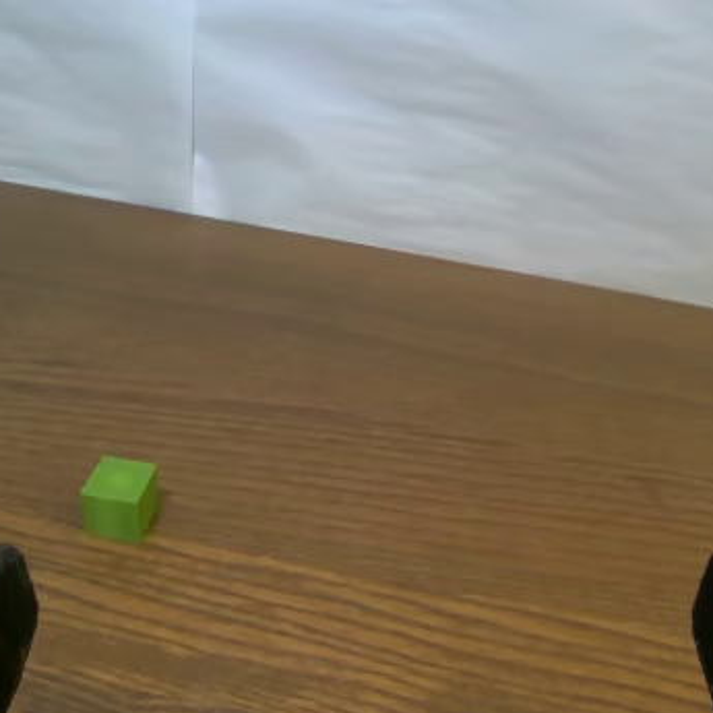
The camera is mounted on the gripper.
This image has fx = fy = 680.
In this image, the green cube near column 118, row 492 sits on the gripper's left.
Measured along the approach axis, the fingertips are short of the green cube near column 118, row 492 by 17 centimetres.
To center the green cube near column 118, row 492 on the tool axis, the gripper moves 11 centimetres to the left and 12 centimetres down.
